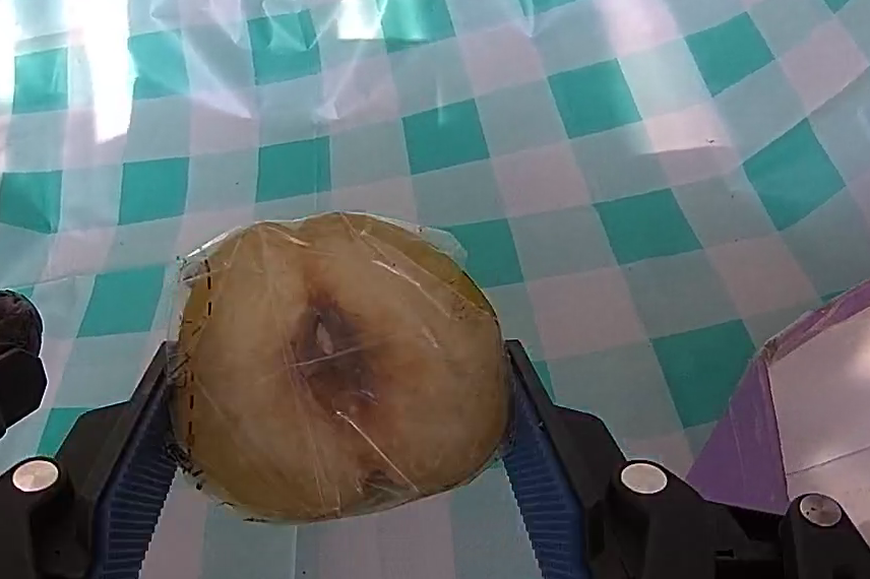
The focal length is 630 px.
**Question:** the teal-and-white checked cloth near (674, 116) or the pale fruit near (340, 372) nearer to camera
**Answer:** The pale fruit, by the look of it.

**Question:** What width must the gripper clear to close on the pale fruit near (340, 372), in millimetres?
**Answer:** Around 58 millimetres across.

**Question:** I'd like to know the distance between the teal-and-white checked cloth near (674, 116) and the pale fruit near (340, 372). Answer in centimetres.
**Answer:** My estimate is 38.0 centimetres.

